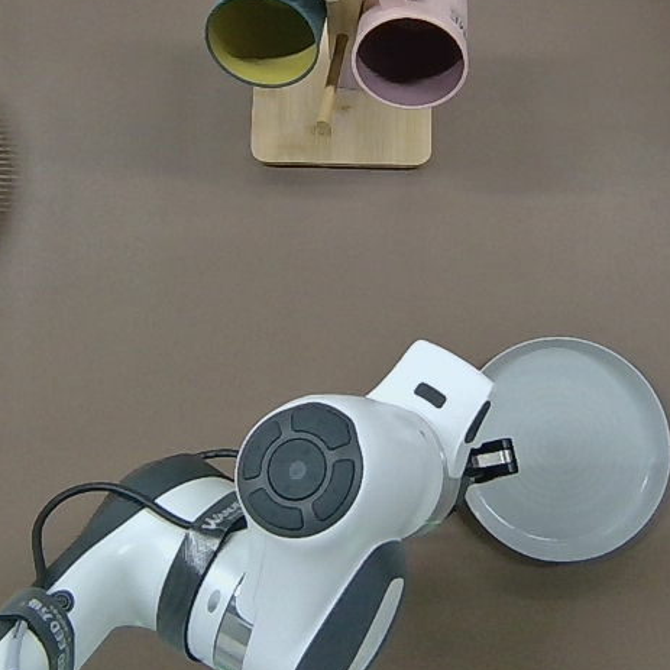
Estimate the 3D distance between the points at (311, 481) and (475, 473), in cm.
24.5
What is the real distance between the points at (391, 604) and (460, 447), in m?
0.11
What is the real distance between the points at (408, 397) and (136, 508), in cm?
18.4
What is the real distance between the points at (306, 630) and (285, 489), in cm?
8.1
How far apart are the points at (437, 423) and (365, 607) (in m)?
0.14
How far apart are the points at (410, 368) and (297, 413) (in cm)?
14.8
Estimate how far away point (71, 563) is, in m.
0.55
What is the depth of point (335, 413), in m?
0.53
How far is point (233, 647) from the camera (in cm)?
54.2
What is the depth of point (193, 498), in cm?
58.4
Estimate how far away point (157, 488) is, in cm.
58.6
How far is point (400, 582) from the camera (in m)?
0.57
